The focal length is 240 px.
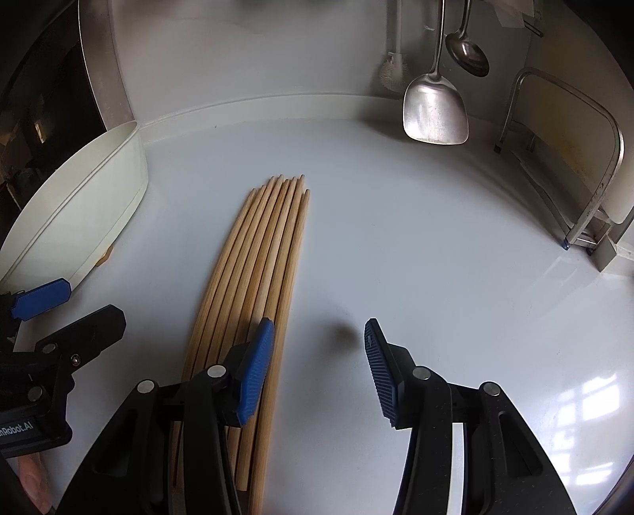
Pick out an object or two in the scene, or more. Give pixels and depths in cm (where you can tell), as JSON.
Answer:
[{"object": "spatula", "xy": [436, 111], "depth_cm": 22.8}, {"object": "tub", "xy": [91, 214]}, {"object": "chopsticks", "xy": [261, 258], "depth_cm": 16.2}]

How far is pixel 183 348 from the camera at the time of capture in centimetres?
12.8

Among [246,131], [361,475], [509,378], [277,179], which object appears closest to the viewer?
[361,475]

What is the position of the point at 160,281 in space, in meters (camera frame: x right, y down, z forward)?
(-0.120, 0.009, 0.158)

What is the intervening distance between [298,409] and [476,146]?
0.413 metres

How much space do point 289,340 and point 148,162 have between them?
0.366 m

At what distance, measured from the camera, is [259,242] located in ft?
0.559

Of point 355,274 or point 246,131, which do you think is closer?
point 355,274

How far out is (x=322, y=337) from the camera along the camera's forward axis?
133mm

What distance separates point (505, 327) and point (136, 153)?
1.185 feet

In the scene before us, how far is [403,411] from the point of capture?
6.6 cm

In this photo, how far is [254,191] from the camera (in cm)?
21.0

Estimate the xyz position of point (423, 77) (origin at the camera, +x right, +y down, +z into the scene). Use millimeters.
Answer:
(132, -241, 213)

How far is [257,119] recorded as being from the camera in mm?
336

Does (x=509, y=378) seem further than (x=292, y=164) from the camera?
No

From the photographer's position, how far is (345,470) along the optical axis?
8.9 cm

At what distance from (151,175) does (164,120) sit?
0.170m

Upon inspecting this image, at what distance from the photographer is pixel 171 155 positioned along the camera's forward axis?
29.2 cm
